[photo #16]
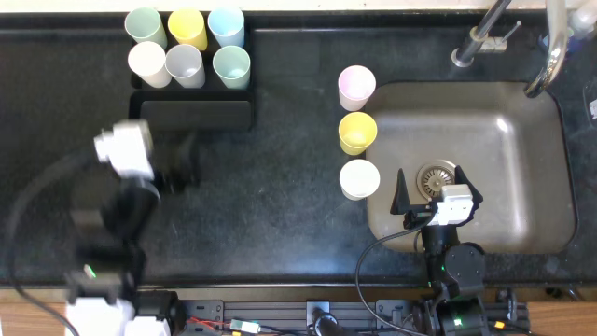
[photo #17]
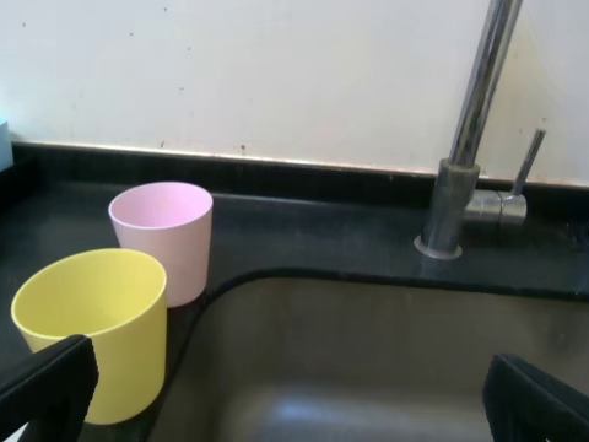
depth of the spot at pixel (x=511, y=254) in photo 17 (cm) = 42.3
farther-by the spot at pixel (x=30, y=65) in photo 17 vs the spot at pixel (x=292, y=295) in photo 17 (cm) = 10.7
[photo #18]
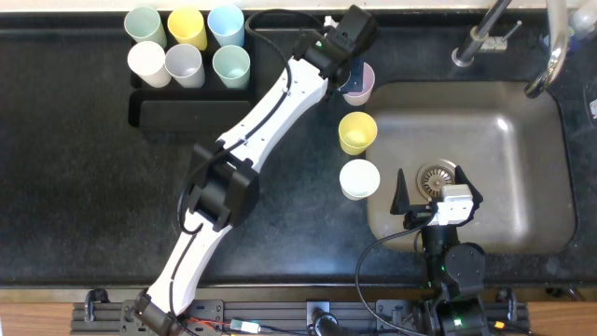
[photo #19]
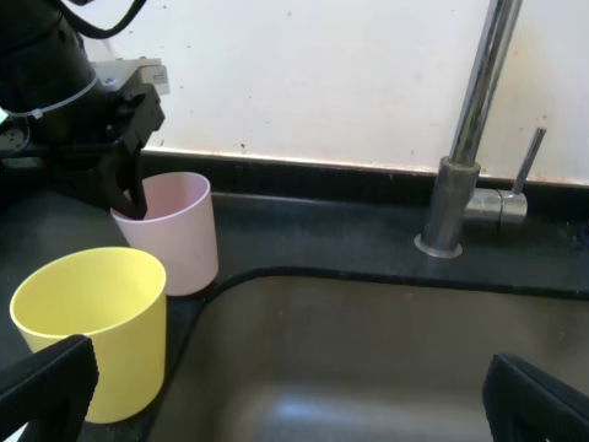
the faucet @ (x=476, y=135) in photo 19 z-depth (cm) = 36.2
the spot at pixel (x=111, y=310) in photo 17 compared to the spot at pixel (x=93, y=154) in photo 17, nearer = spot at pixel (x=111, y=310) in photo 17
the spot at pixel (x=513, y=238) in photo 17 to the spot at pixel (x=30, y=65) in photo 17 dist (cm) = 59.1
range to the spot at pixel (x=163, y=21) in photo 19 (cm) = 43.0
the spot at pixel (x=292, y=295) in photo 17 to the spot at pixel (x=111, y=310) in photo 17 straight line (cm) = 15.2
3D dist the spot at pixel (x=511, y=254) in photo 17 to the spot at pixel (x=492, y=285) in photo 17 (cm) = 6.8
